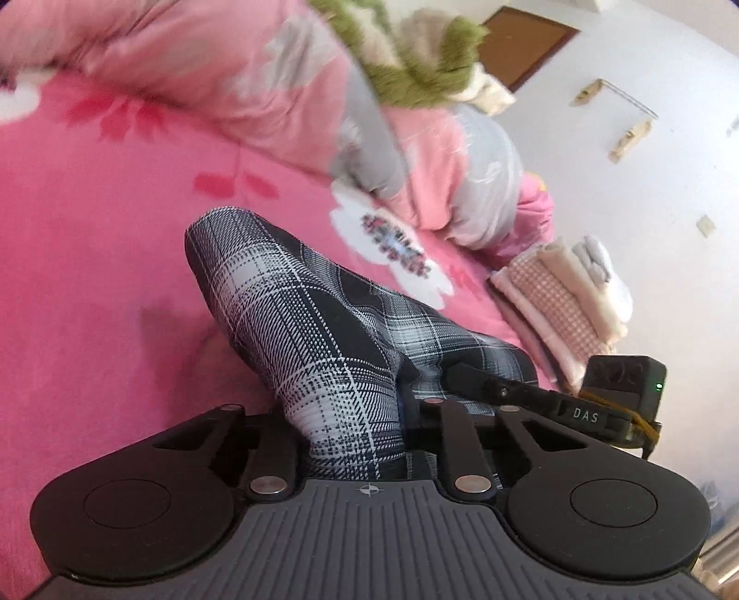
Question: depth from camera for the black-and-white plaid garment @ x=296, y=319
Answer: That's 8.9 cm.

Question: 10 cm — is the pink flowered bedspread @ x=93, y=240 closer than that to the camera?
Answer: no

Question: From where this photo was taken, how far away is pixel x=575, y=273?
Answer: That's 58.9 cm.

Question: Range to pixel x=255, y=484?
Answer: The camera is 6.2 cm from pixel x=255, y=484.

Question: Give me the range from the camera to pixel x=250, y=553.
Answer: It's about 4.3 cm away.

Question: Checking: how far is the black-and-white plaid garment @ x=296, y=319 from the pink flowered bedspread @ x=93, y=240?
Answer: 16.6 cm or so.

